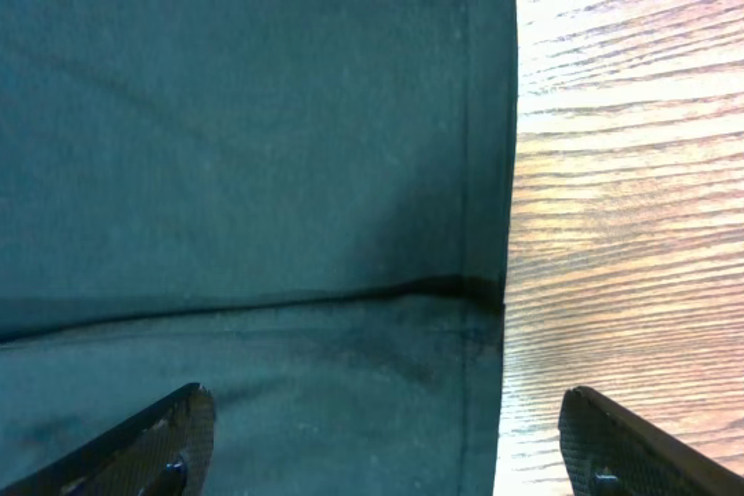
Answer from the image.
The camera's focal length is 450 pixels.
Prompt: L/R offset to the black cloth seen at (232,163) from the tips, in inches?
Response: Left by 2.8in

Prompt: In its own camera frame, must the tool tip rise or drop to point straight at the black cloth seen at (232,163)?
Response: Up

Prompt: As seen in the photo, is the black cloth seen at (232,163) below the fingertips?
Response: No

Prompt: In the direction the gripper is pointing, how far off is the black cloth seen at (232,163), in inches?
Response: About 5.0in

